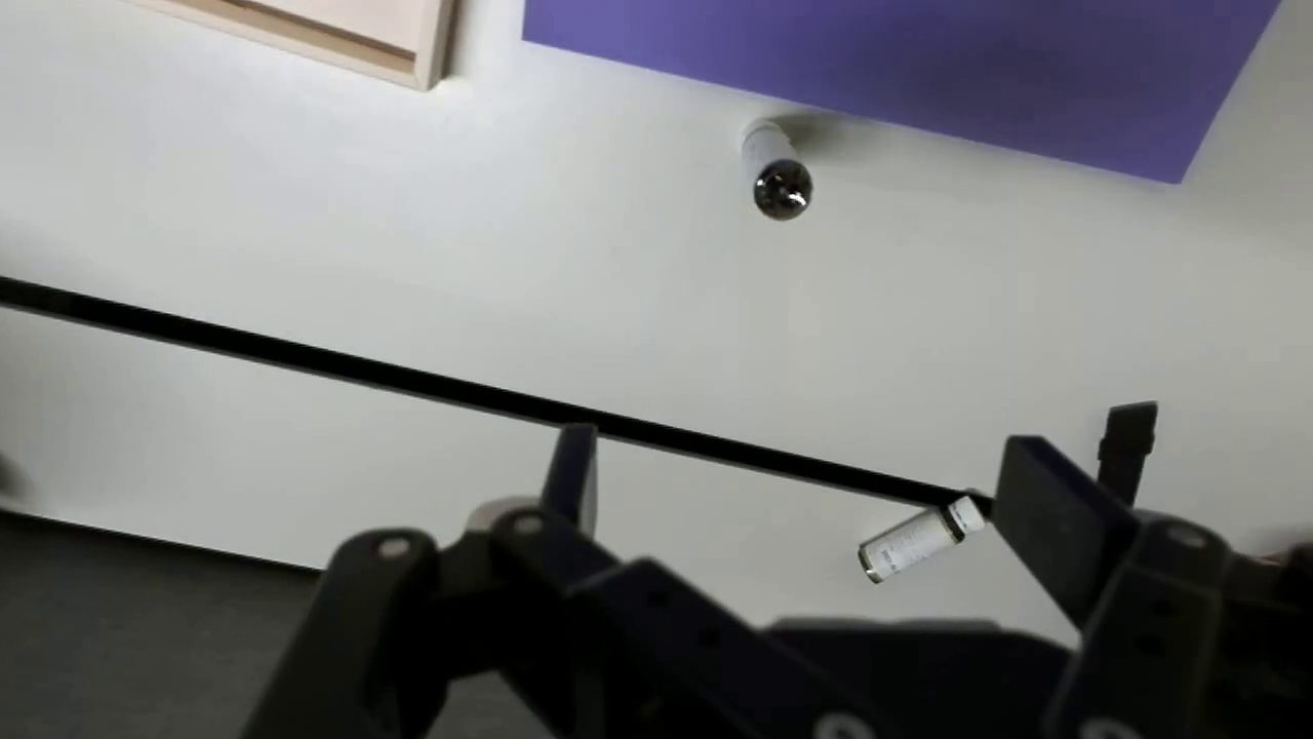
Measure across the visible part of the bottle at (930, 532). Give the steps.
Real size ≈ 8.1 cm
Endpoints: (862, 566), (978, 509)
Size in pixels = sqrt((978 - 862)^2 + (566 - 509)^2) = 129 px
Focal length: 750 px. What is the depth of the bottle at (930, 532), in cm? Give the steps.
Depth = focal length * real size / size in pixels = 750 * 8.1 / 129 = 47.1 cm
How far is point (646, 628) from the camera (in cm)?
8.6
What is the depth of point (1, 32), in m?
0.34
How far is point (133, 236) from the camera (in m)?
0.39
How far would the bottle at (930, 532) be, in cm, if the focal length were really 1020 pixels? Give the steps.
Depth = focal length * real size / size in pixels = 1020 * 8.1 / 129 = 64.0 cm
